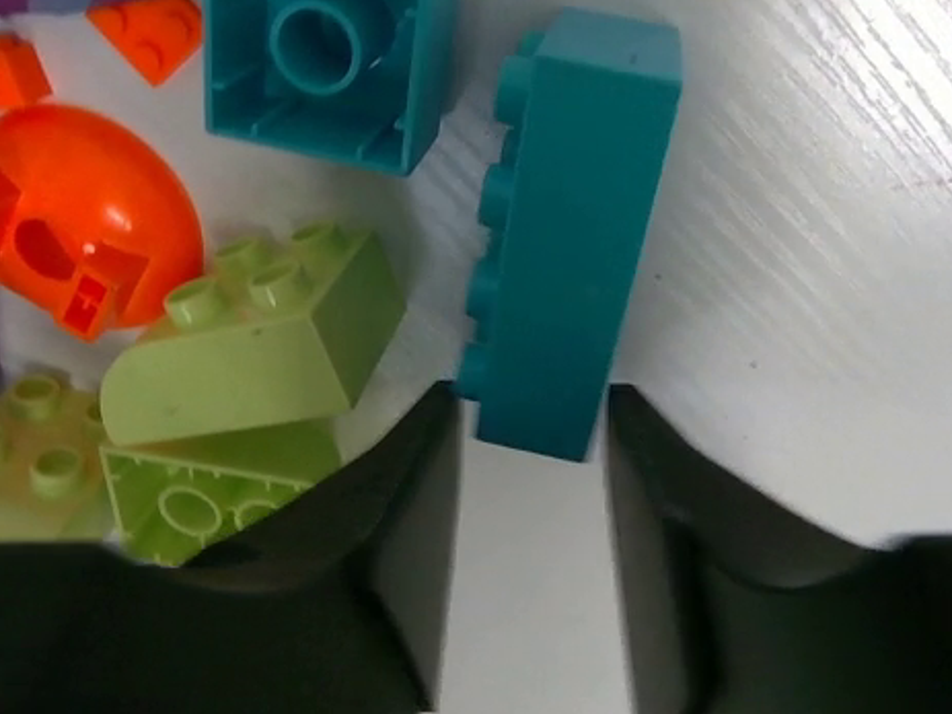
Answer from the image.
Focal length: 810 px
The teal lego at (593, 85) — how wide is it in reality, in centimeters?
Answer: 2.4
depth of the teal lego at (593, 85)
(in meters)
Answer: 0.105
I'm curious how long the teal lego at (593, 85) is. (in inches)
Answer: 2.7
